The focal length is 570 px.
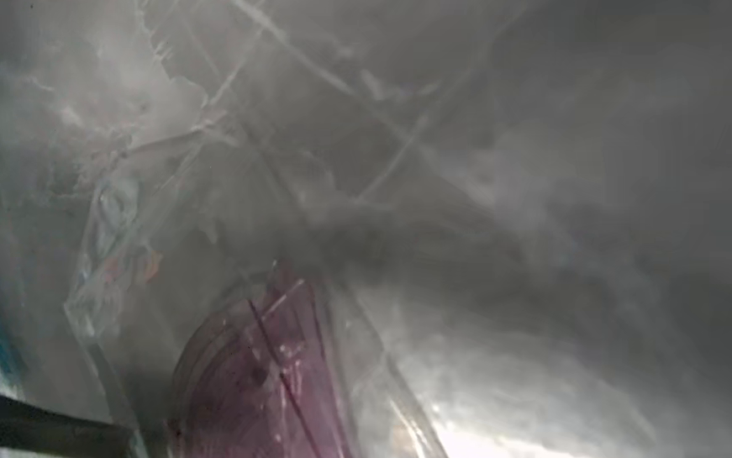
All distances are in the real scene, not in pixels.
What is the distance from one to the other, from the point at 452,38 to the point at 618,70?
0.077ft

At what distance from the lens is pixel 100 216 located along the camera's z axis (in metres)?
0.154

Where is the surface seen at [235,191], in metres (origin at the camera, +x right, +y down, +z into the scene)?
(-0.030, -0.008, 0.125)

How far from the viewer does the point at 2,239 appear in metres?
0.190

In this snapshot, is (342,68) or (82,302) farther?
(82,302)

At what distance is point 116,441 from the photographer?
0.155 metres

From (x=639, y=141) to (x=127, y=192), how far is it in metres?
0.116

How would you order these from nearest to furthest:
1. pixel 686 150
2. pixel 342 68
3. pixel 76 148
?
pixel 686 150, pixel 342 68, pixel 76 148

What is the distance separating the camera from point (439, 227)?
103 millimetres

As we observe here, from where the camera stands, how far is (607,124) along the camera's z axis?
0.291 ft

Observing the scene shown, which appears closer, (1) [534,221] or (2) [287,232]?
(1) [534,221]

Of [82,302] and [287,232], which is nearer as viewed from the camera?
[287,232]

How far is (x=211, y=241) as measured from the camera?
13.2 cm

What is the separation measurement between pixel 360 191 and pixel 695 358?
0.176 ft

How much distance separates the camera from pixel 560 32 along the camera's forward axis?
9.0 cm

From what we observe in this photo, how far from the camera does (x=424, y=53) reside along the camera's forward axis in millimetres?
99

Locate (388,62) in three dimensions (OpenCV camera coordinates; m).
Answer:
(0.003, -0.027, 0.103)

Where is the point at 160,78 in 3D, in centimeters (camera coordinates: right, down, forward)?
(-5.0, -3.5, 13.2)

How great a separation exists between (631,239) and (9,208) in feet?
0.621

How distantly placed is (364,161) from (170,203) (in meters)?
0.057

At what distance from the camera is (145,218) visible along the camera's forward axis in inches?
5.62

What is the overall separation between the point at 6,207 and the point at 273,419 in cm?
13.3

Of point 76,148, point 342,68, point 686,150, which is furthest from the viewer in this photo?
point 76,148
